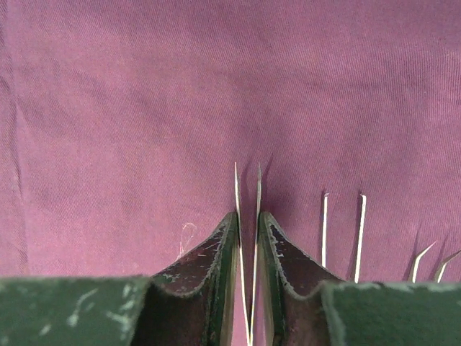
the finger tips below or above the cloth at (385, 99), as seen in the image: below
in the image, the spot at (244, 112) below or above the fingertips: above
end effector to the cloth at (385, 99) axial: 0.026 metres
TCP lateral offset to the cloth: right: 0.057 metres
